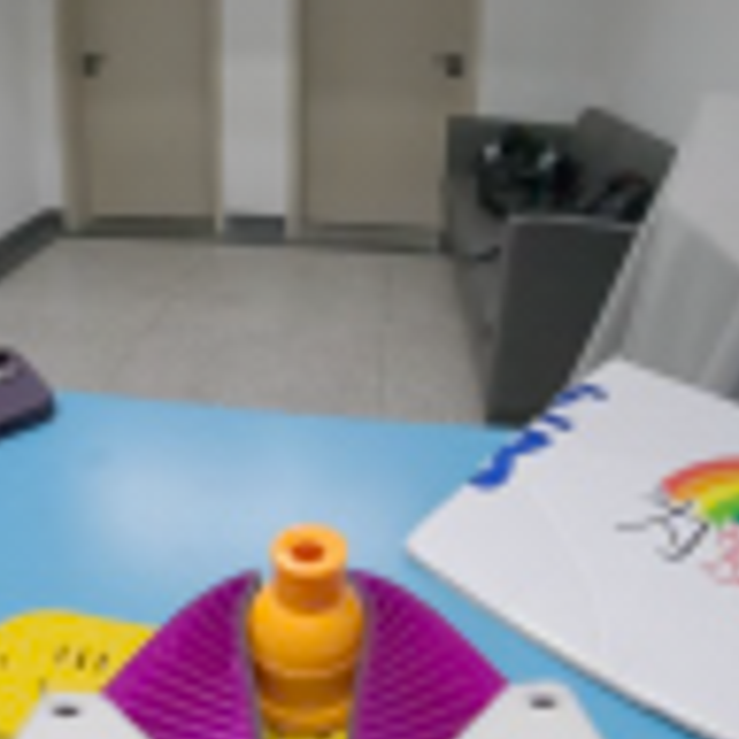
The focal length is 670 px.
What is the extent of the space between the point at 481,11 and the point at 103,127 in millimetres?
2104

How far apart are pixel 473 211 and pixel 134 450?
93.38 inches

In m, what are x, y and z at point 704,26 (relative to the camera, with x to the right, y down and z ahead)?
(1.276, -1.207, 2.008)

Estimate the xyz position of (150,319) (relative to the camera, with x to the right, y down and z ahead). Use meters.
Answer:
(-0.827, -0.186, 2.459)

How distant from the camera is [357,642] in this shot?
0.139m

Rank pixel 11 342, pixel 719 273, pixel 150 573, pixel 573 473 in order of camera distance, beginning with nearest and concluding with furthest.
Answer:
pixel 150 573
pixel 573 473
pixel 719 273
pixel 11 342

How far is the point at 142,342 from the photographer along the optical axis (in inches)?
90.16

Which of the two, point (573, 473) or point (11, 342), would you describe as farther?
point (11, 342)

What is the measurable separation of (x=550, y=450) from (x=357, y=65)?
322.9cm

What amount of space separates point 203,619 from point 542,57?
346.2cm

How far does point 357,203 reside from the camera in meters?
3.479

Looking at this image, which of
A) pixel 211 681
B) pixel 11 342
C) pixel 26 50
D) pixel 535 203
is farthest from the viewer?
pixel 26 50

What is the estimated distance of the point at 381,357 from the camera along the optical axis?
2.300m

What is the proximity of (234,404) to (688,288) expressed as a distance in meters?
1.451

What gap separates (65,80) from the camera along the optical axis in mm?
3076

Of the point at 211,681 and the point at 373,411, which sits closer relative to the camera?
the point at 211,681

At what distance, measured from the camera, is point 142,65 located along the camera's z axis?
124.70 inches

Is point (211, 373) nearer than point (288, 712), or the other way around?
point (288, 712)

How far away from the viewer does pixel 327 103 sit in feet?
10.665

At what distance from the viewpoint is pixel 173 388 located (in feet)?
6.667

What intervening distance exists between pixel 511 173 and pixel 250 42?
1.550 m

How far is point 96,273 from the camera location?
287.6 cm

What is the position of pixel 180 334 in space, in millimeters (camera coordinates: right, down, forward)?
(-677, -122, 2367)
